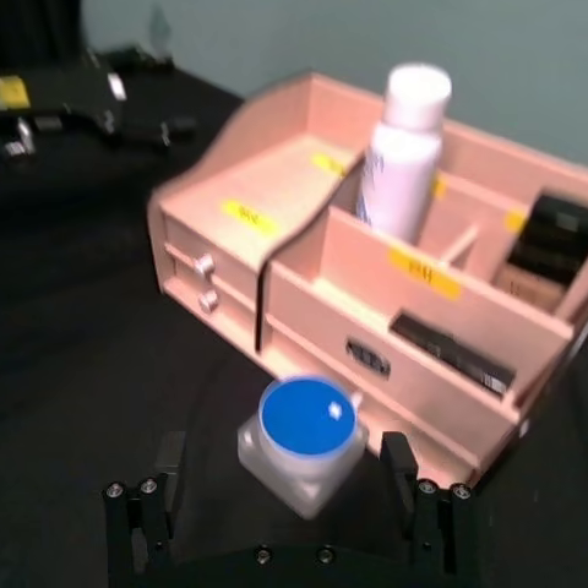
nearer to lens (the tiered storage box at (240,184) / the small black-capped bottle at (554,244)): small black-capped bottle
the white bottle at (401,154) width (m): 0.04
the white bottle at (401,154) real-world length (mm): 100
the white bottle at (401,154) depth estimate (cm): 28
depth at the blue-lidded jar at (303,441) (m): 0.25
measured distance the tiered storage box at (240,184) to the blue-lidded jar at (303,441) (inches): 8
